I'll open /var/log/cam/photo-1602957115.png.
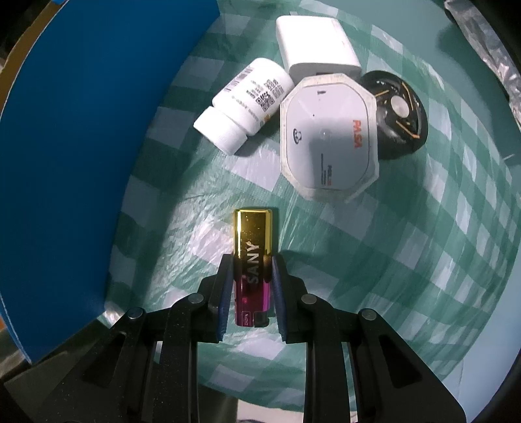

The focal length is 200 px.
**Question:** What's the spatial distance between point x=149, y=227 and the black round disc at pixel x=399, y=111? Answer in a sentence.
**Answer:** The vector from point x=149, y=227 to the black round disc at pixel x=399, y=111 has a length of 17.7 centimeters.

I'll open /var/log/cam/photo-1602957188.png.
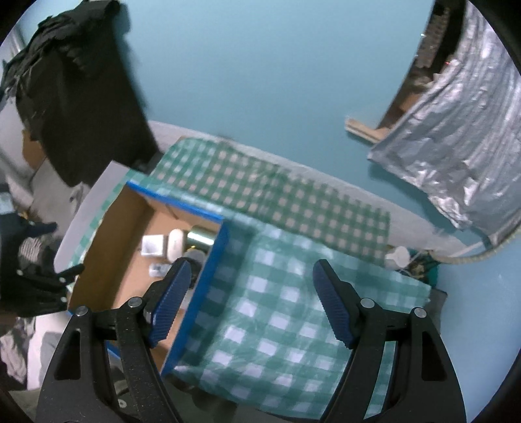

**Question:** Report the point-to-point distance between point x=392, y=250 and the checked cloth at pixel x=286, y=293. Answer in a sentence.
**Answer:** The distance of point x=392, y=250 from the checked cloth at pixel x=286, y=293 is about 85.5 centimeters.

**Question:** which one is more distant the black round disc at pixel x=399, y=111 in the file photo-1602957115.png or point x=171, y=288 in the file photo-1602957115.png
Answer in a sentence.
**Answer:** Between point x=171, y=288 in the file photo-1602957115.png and the black round disc at pixel x=399, y=111 in the file photo-1602957115.png, the one that lies farther from the camera is point x=171, y=288 in the file photo-1602957115.png.

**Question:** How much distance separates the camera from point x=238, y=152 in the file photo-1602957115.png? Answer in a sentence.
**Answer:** In camera coordinates, point x=238, y=152 in the file photo-1602957115.png has a depth of 11.8 centimeters.

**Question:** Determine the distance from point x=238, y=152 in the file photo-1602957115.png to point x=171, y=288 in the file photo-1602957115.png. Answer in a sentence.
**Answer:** Taking depth into account, point x=238, y=152 in the file photo-1602957115.png and point x=171, y=288 in the file photo-1602957115.png are 10.4 centimeters apart.

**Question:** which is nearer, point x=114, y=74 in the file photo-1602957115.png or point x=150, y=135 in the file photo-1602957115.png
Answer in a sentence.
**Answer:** Between point x=114, y=74 in the file photo-1602957115.png and point x=150, y=135 in the file photo-1602957115.png, the one more in the foreground is point x=114, y=74 in the file photo-1602957115.png.

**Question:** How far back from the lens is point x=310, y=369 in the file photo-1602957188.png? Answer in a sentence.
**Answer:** The camera sees point x=310, y=369 in the file photo-1602957188.png at a depth of 29.7 centimeters.

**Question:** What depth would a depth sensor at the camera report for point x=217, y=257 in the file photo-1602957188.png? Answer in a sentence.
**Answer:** The distance from the camera to point x=217, y=257 in the file photo-1602957188.png is 35.8 centimeters.

